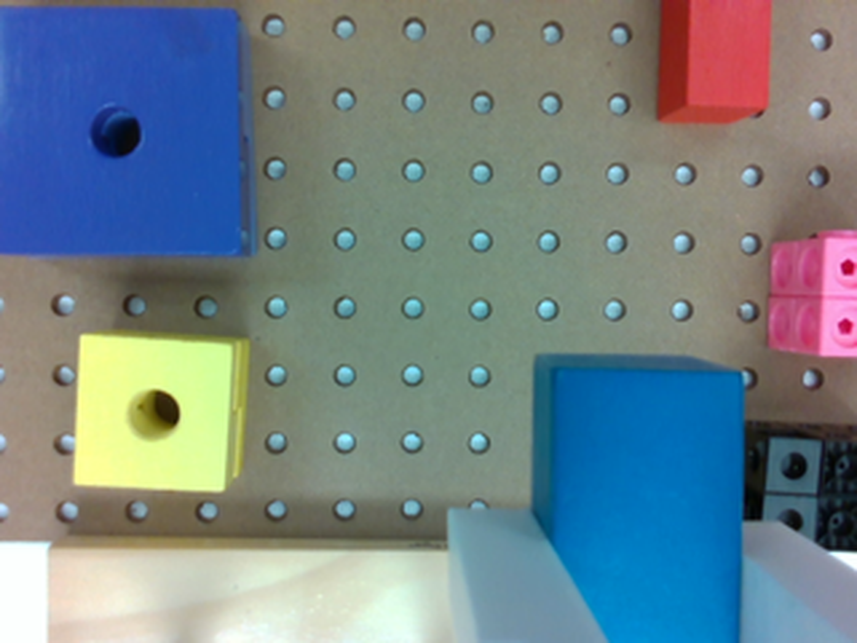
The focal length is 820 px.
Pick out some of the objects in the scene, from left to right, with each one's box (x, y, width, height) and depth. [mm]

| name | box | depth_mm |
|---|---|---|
| blue cube with hole | [0, 8, 254, 249] | 286 |
| yellow block | [75, 332, 174, 161] | 295 |
| blue cube with hole | [533, 354, 212, 289] | 127 |
| red block | [659, 0, 112, 123] | 278 |
| pink plastic cube | [769, 297, 88, 62] | 275 |
| pink plastic cube | [771, 230, 86, 67] | 273 |

